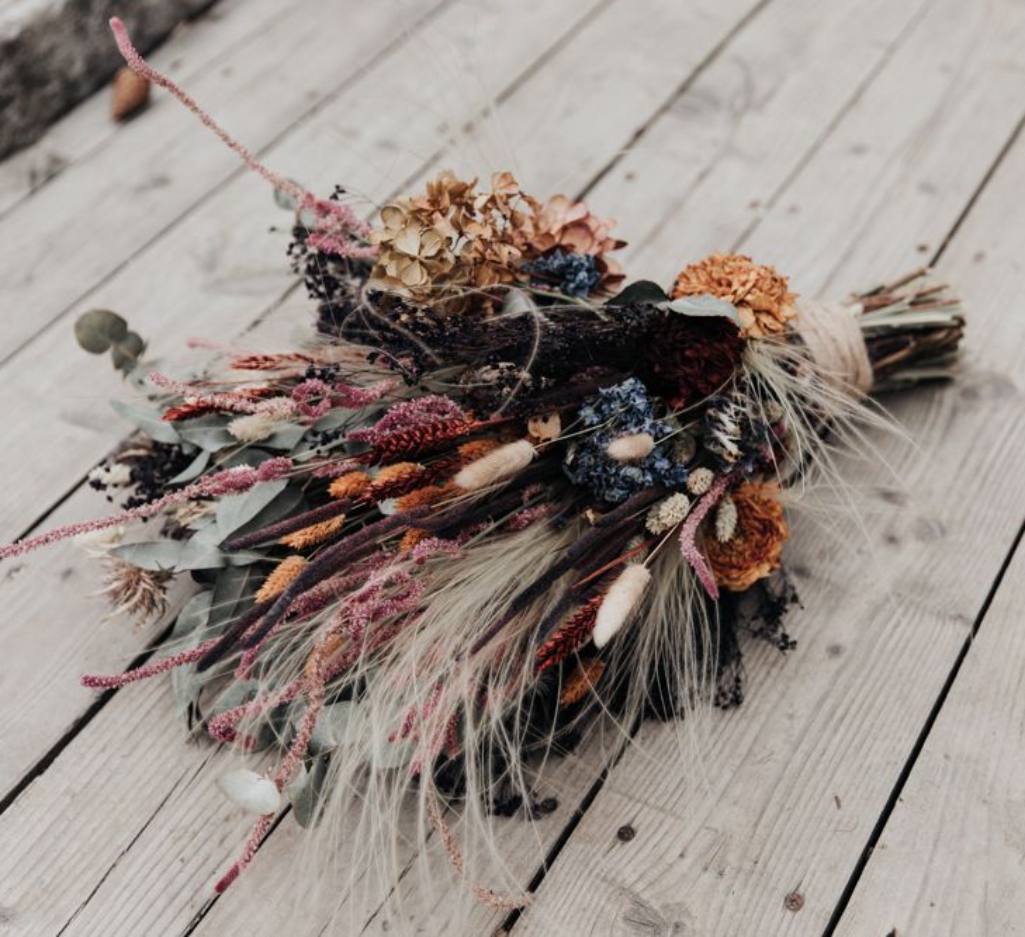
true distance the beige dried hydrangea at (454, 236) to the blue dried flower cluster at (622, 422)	14.0 cm.
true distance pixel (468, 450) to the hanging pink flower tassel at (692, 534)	12.9 cm.
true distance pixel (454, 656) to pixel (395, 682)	3.4 cm.
